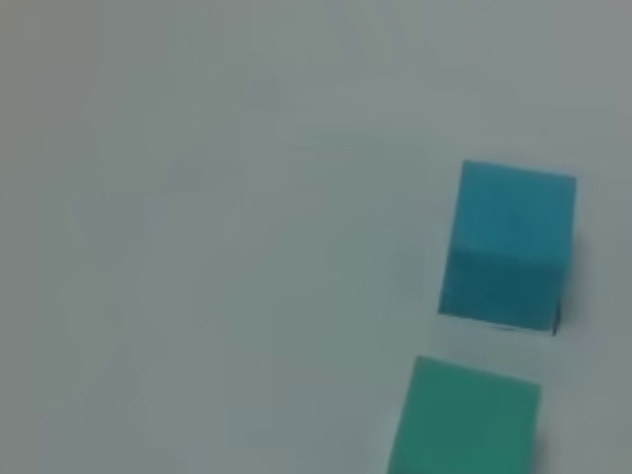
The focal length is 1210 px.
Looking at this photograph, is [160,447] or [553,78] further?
[553,78]

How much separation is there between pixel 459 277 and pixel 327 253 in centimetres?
5.3

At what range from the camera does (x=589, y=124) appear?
0.48 meters

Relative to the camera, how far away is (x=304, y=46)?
0.50 m

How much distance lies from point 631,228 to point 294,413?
5.83 inches

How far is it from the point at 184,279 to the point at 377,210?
0.08 metres

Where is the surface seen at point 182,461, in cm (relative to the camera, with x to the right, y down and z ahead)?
(-4.1, 6.9, 37.2)

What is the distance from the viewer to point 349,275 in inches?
16.69

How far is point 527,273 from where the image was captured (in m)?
0.39

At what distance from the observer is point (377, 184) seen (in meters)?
0.45

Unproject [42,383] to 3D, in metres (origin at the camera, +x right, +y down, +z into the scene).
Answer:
(-0.088, 0.047, 0.388)

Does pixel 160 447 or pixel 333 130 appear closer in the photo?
pixel 160 447

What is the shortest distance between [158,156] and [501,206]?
0.438 ft

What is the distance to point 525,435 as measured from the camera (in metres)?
0.35

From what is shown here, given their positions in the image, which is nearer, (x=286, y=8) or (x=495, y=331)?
(x=495, y=331)

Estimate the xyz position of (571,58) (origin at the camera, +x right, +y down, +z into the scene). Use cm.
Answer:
(10.5, -7.3, 50.6)

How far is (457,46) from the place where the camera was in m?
0.51

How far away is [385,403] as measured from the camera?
15.36 inches

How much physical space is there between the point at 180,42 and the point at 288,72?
0.05 meters

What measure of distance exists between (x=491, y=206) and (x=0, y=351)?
0.550 feet

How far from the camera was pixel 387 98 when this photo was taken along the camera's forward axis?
484mm
